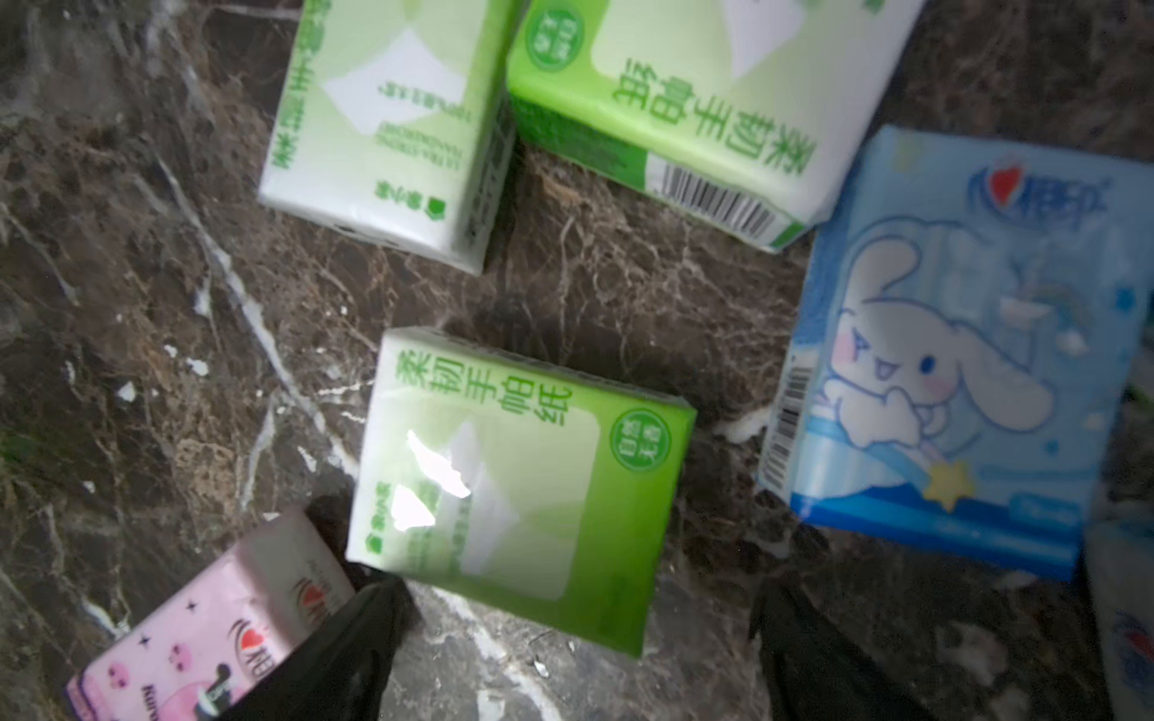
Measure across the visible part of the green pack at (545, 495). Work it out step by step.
Actual span ≈ 7.0 cm
Edge pixels: (364, 445), (665, 529)
Span in the image = √((665 - 364)² + (529 - 445)²) = 313 px
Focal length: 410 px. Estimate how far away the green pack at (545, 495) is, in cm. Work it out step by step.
Depth = focal length · actual span / span in the image = 410 · 7.0 / 313 = 9.2 cm
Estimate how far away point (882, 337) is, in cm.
7.6
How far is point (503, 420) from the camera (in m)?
0.089
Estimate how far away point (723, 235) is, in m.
0.106
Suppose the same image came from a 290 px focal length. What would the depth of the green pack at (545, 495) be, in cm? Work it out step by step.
Depth = focal length · actual span / span in the image = 290 · 7.0 / 313 = 6.5 cm
